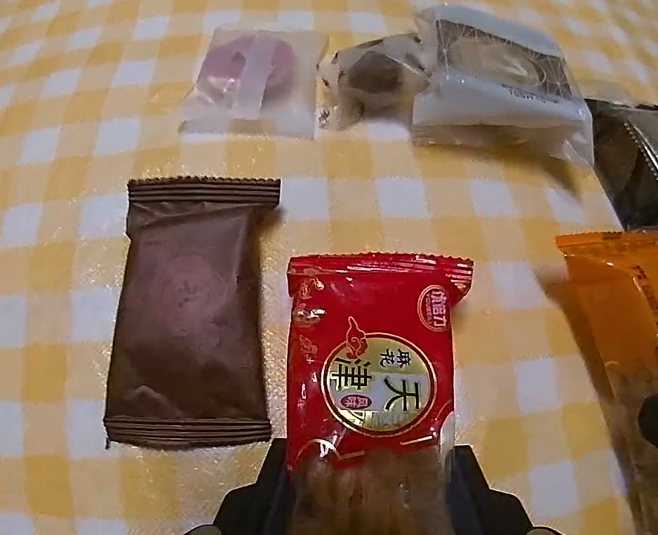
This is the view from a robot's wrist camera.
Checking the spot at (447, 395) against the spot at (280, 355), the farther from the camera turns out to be the spot at (280, 355).
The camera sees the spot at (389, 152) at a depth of 20 cm.
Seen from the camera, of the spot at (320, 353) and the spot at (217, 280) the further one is the spot at (217, 280).
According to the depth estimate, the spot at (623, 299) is 15 cm from the camera.
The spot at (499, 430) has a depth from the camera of 16 cm.
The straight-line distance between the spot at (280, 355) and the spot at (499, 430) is 9 cm.
